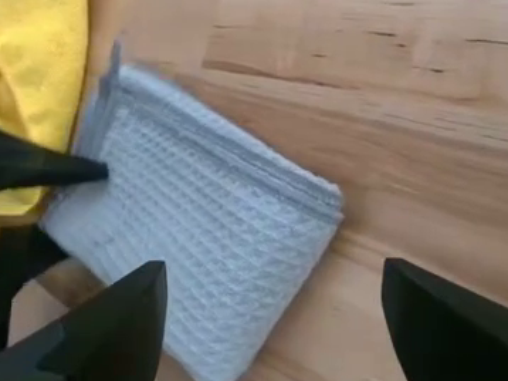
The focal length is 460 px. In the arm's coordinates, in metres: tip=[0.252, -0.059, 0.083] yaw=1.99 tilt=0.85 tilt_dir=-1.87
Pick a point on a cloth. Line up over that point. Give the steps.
Cloth: pixel (206, 205)
Where the gripper would land: (418, 277)
Offset right in the image: about -0.102 m
Offset up in the image: about 0.036 m
Image right, in the arm's axes = (cos(yaw), sin(yaw)) = (cos(1.99), sin(1.99)) = (-0.407, 0.913)
Image up, in the arm's axes = (-sin(yaw), cos(yaw)) = (-0.913, -0.407)
Move = offset right * image right + offset up * image up = -0.102 * (-0.407, 0.913) + 0.036 * (-0.913, -0.407) = (0.009, -0.108) m
Target = tip + move = (0.252, -0.059) + (0.009, -0.108) = (0.261, -0.167) m
Distance to move = sqrt(0.009^2 + (-0.108)^2) = 0.108 m
Lined up already (within 0.02 m)? 0.108 >= 0.02, so no
